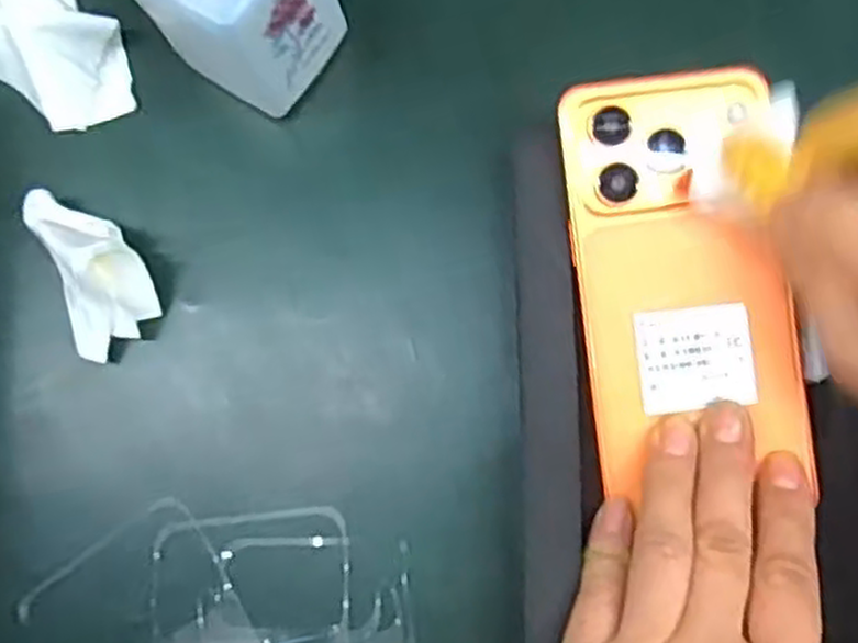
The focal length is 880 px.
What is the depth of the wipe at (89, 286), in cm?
33.5
